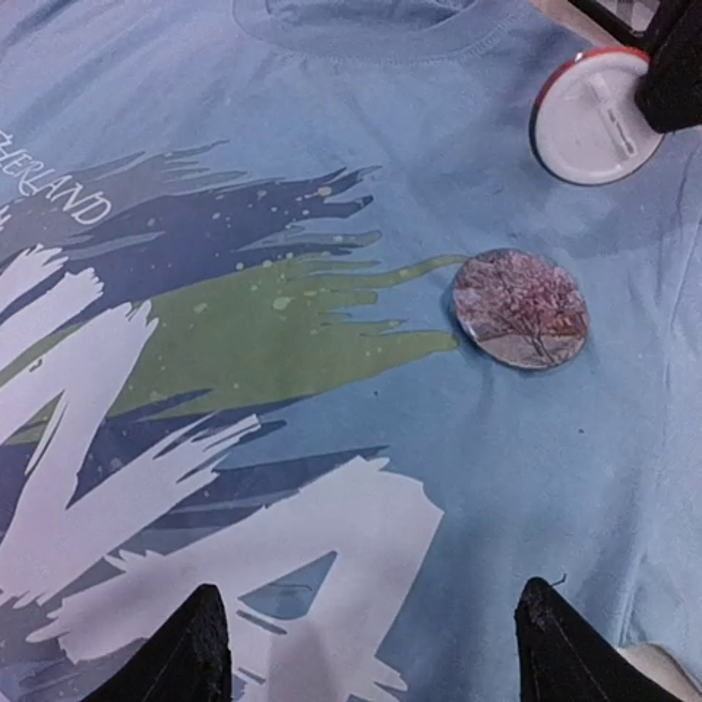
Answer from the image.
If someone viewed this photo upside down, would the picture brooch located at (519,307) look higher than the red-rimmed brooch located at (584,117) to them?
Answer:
yes
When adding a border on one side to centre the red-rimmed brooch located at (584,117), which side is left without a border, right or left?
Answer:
left
